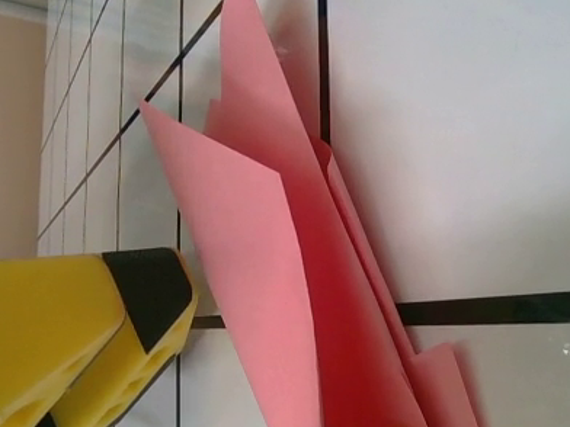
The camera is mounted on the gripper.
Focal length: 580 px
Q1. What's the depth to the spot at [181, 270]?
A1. about 14.5 cm

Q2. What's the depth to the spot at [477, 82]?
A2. about 8.7 cm

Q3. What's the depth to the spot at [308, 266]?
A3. about 11.4 cm

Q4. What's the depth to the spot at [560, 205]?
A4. about 7.2 cm

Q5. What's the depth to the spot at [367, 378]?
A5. about 9.9 cm

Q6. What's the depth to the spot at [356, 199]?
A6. about 11.3 cm

